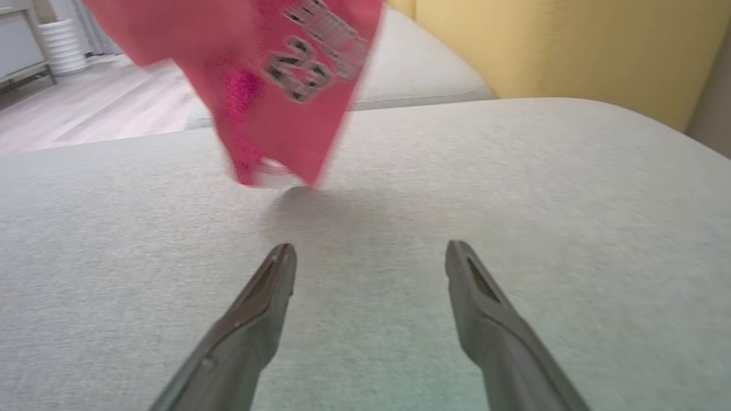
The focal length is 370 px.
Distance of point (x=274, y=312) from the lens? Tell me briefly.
Point (x=274, y=312) appears at a camera distance of 8.8 centimeters.
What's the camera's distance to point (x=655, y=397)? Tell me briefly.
Measured from the camera, point (x=655, y=397) is 15.1 centimeters away.
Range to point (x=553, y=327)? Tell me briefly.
Relative to the camera, point (x=553, y=327) sits at a depth of 18.0 centimeters.
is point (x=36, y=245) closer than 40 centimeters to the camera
yep
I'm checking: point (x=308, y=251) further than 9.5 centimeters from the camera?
yep
